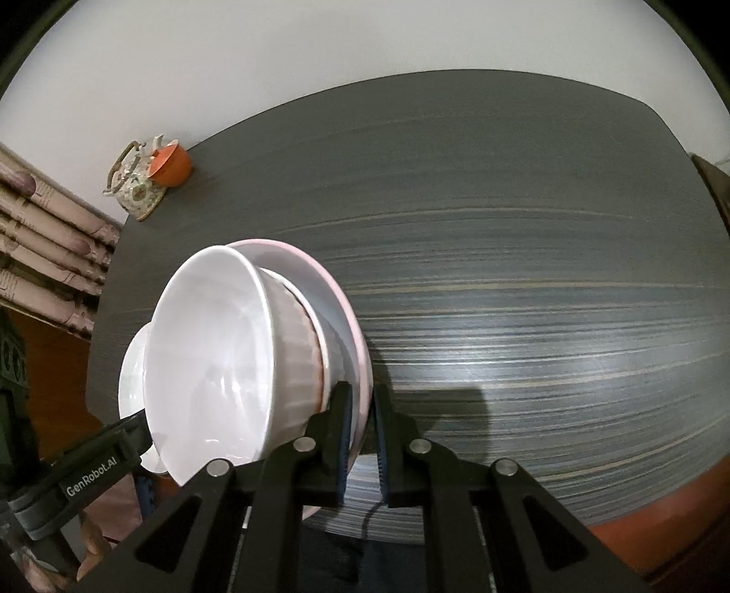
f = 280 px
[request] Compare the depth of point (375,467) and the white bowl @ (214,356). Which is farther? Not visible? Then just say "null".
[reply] point (375,467)
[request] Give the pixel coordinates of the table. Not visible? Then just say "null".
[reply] (524,273)
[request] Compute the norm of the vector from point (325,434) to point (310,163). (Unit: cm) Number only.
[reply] 31.3
